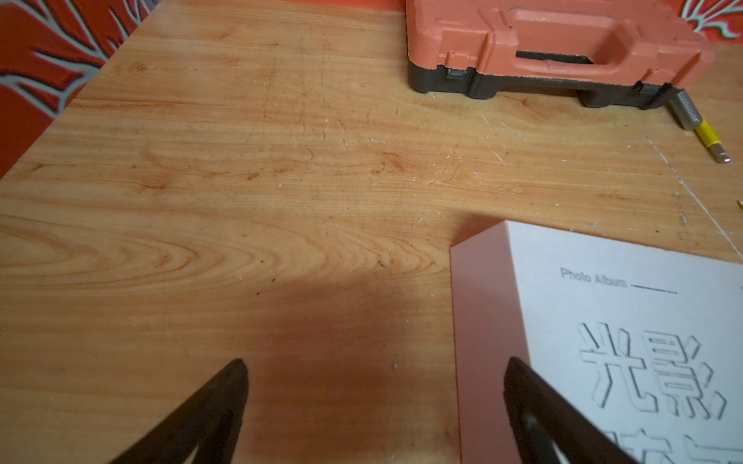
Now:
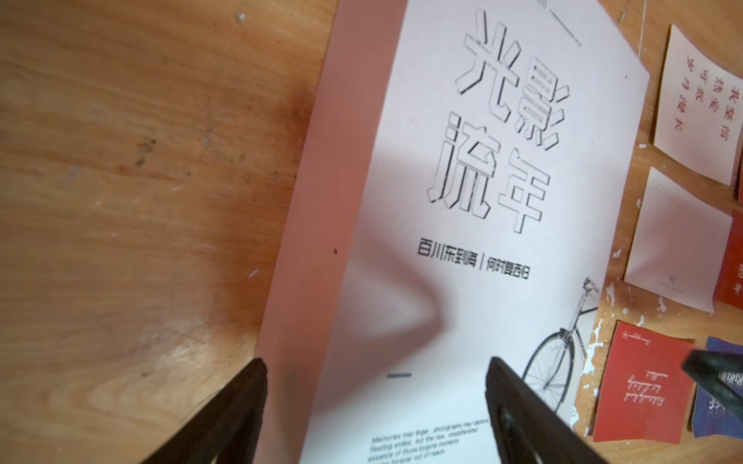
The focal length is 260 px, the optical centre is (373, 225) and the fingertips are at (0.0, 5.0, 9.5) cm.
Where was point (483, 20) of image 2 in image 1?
[586, 330]
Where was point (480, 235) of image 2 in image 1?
out of view
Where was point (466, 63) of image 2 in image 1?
[593, 375]
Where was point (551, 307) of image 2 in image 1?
out of view
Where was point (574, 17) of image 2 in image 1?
[655, 276]
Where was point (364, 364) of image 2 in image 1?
out of view
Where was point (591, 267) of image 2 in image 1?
out of view
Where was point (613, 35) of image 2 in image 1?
[701, 264]
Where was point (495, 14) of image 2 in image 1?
[592, 319]
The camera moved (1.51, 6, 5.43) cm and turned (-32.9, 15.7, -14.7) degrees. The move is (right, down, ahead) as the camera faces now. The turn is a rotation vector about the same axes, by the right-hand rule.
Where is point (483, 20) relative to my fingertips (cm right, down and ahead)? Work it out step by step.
Match in image 1: (586, 330)
Lens distortion: small, but non-square pixels can throw off triangulation
Depth ≈ 10.2 cm
Right of the camera ≈ 4.3 cm
Down from the camera ≈ -7.6 cm
From the fingertips = (right, down, depth) - fingertips = (4.3, -7.6, 10.2) - (0.0, 5.0, 9.5) = (4.3, -12.6, 0.7) cm
Is that point where the fingertips would close? no
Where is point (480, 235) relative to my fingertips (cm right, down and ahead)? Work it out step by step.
Match in image 1: out of view, so can't triangulate
Depth ≈ 11.6 cm
Right of the camera = (x - centre x) * depth / focal length = (480 - 373) * 11.6 / 260 = 4.8 cm
Down from the camera = (y - centre y) * depth / focal length = (235 - 225) * 11.6 / 260 = 0.4 cm
From the fingertips = (right, down, depth) - fingertips = (4.8, 0.4, 11.6) - (0.0, 5.0, 9.5) = (4.8, -4.6, 2.1) cm
Is that point where the fingertips would close? no
